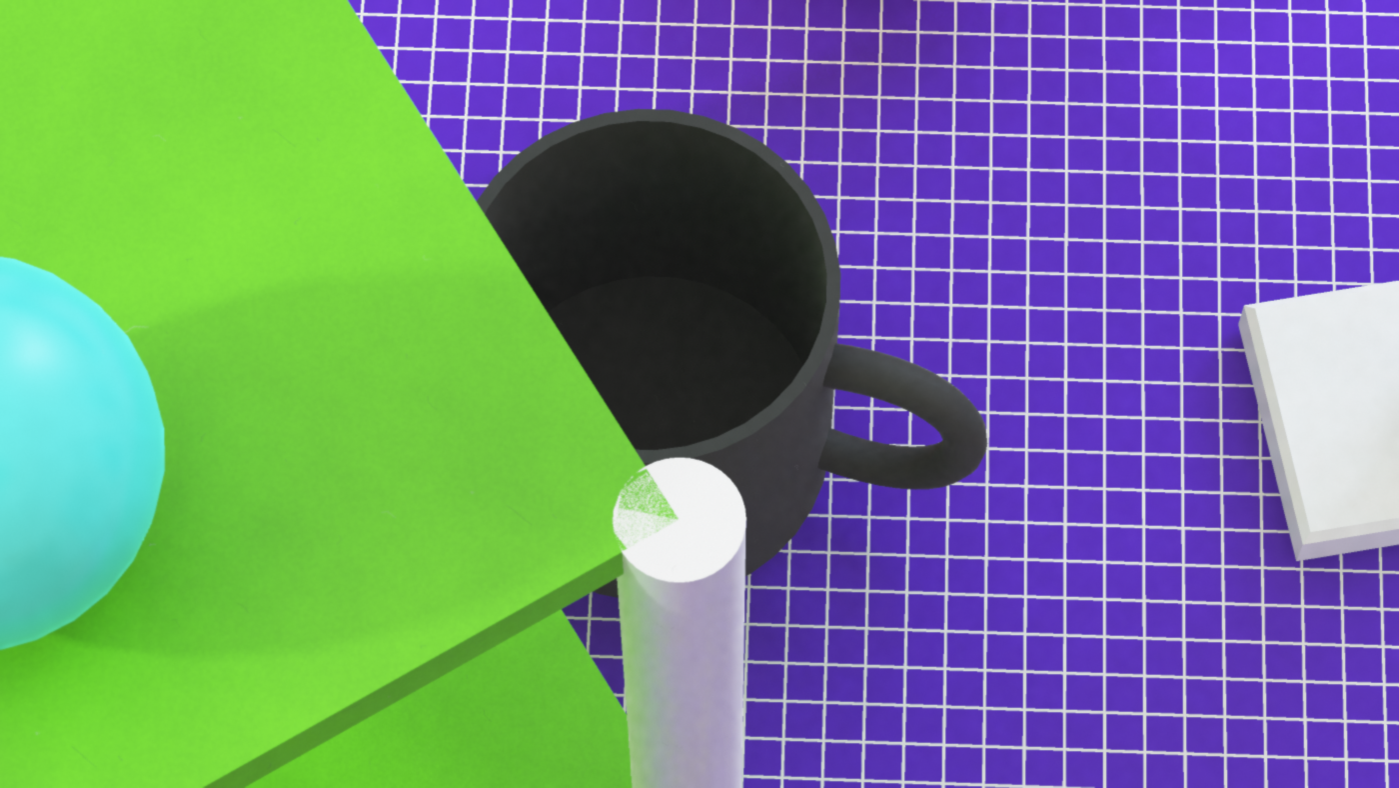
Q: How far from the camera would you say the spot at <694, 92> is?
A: 961 mm.
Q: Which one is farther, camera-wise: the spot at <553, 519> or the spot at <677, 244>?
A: The spot at <677, 244>.
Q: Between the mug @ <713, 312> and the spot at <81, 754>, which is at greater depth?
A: The mug @ <713, 312>.
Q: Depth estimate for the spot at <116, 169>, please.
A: 606 mm.
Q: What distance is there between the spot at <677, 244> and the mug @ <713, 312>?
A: 23 mm.
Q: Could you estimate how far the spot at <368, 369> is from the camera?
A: 593 mm.
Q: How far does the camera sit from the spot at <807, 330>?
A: 906 mm.
